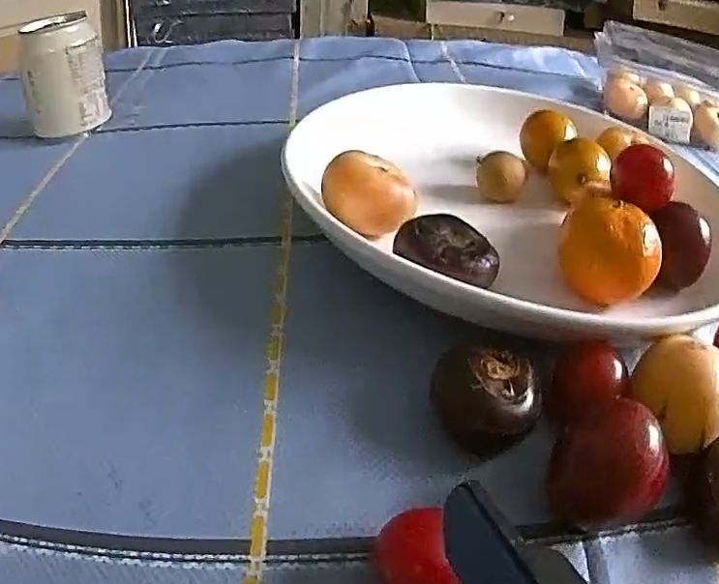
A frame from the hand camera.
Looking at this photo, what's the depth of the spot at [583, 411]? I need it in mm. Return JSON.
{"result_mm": 177}

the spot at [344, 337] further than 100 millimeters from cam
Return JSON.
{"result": true}

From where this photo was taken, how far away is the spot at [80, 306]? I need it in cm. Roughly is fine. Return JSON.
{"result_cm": 24}

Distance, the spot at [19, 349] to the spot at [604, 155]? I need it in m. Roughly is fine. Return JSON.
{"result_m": 0.31}

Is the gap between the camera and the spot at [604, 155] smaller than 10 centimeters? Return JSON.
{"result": false}

